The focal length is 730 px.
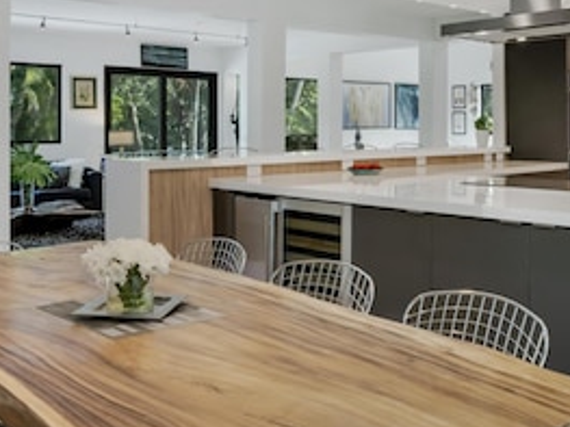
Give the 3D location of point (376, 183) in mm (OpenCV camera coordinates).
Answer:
(540, -181, 4234)

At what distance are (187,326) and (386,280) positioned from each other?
5.85ft

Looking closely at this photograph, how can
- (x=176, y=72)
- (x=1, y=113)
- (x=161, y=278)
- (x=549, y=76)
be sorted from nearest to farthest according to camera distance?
(x=161, y=278) → (x=1, y=113) → (x=549, y=76) → (x=176, y=72)

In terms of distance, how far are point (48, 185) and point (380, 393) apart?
8544 millimetres

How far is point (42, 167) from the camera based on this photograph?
28.1ft

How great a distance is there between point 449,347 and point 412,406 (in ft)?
1.16

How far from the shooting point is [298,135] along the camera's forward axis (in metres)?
12.4

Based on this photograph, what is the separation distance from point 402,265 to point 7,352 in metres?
2.07

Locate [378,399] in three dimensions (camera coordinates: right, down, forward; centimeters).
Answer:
(18, 34, 138)

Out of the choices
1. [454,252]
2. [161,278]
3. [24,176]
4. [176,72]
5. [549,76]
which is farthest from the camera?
[176,72]

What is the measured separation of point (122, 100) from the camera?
10.8m

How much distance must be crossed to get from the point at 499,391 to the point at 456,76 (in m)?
11.9

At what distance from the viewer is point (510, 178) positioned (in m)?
4.79

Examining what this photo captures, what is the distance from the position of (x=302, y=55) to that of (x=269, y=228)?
7.80 m

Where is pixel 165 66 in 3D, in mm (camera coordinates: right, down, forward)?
(-1742, -2219, 11020)

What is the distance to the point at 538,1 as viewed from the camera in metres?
3.69

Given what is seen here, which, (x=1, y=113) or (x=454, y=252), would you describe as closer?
(x=454, y=252)

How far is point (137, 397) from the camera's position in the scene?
145 cm

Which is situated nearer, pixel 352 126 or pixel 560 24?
pixel 560 24

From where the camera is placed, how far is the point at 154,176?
4.16m

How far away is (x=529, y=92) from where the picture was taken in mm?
6356

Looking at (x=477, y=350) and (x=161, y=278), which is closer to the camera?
(x=477, y=350)

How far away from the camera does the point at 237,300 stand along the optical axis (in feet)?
7.20
